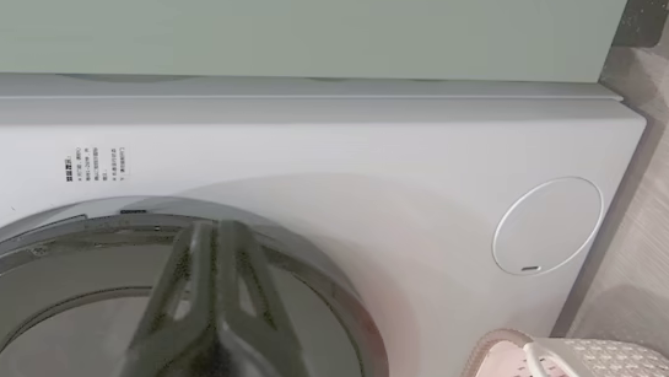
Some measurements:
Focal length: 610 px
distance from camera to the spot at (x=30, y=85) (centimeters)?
43.2 centimeters.
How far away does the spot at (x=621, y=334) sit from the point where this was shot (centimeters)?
66.8 centimeters.
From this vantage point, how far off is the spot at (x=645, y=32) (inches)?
23.7 inches.
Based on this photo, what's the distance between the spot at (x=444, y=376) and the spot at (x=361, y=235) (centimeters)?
23.7 centimeters.
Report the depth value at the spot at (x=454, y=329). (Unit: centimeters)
66.6 centimeters.
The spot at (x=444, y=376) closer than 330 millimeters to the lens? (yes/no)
No.
